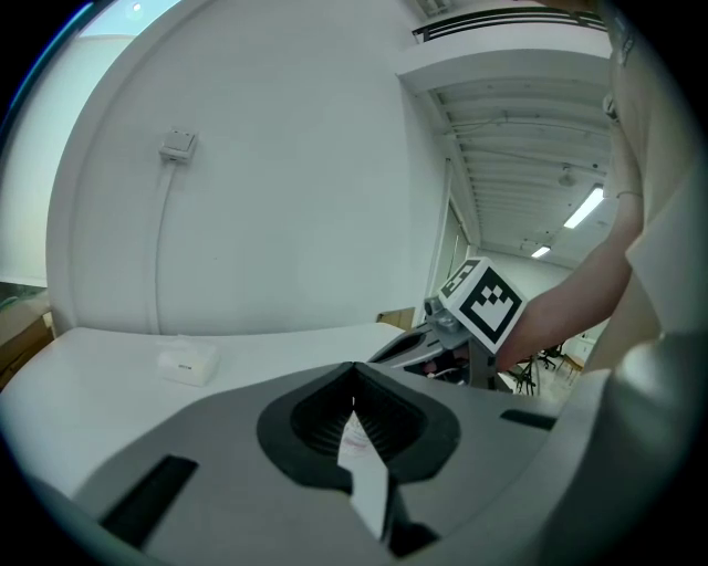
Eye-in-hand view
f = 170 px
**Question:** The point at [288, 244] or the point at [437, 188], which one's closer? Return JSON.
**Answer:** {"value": "point at [288, 244]"}

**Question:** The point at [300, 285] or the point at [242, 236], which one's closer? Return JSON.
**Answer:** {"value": "point at [242, 236]"}

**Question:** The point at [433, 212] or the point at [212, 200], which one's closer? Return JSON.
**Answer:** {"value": "point at [212, 200]"}

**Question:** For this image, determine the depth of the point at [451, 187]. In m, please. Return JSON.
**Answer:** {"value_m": 1.840}

